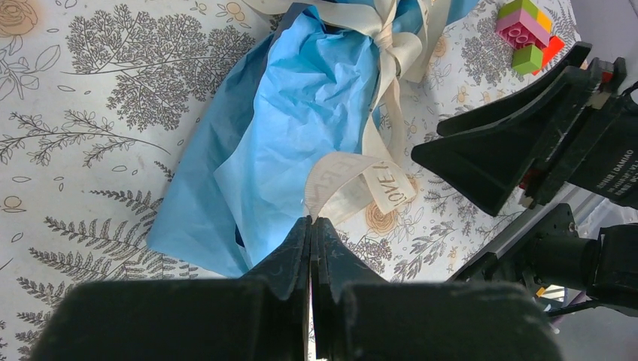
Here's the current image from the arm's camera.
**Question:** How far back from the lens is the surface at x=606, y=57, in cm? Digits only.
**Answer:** 52.3

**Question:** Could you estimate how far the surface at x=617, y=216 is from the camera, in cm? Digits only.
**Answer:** 54.6

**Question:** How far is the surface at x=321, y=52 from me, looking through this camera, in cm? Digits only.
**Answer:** 22.6

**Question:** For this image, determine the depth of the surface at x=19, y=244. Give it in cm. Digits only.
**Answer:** 19.3

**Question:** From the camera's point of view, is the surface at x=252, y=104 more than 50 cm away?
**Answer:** nope

